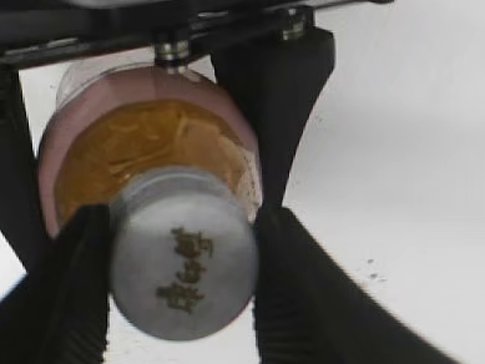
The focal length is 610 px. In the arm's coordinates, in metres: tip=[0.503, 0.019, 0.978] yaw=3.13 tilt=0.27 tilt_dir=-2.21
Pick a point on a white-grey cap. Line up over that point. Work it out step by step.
White-grey cap: at (183, 258)
Going straight down, the gripper lands at: (185, 254)
Gap right in the image ≈ -0.002 m
Gap up in the image ≈ 0.004 m
Image right, in the arm's axes = (cos(yaw), sin(yaw)) = (cos(3.13), sin(3.13)) = (-1.000, 0.012)
Image up, in the arm's axes = (-sin(yaw), cos(yaw)) = (-0.012, -1.000)
Move = gap right · image right + gap up · image up = -0.002 · (-1.000, 0.012) + 0.004 · (-0.012, -1.000) = (0.002, -0.004) m
New position = tip + move = (0.503, 0.019) + (0.002, -0.004) = (0.505, 0.015) m
Distance to move = √(0.002² + (-0.004)²) = 0.004 m
Already lined up (within 0.02 m)? 0.004 < 0.02, so yes
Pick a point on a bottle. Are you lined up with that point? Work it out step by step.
Bottle: at (145, 140)
Going straight down, the gripper lands at: (185, 254)
Gap right in the image ≈ -0.005 m
Gap up in the image ≈ 0.018 m
Image right, in the arm's axes = (cos(yaw), sin(yaw)) = (cos(3.13), sin(3.13)) = (-1.000, 0.012)
Image up, in the arm's axes = (-sin(yaw), cos(yaw)) = (-0.012, -1.000)
Move = gap right · image right + gap up · image up = -0.005 · (-1.000, 0.012) + 0.018 · (-0.012, -1.000) = (0.005, -0.018) m
New position = tip + move = (0.503, 0.019) + (0.005, -0.018) = (0.508, 0.001) m
Distance to move = √(0.005² + (-0.018)²) = 0.019 m
Lined up (within 0.02 m)? 0.019 < 0.02, so yes
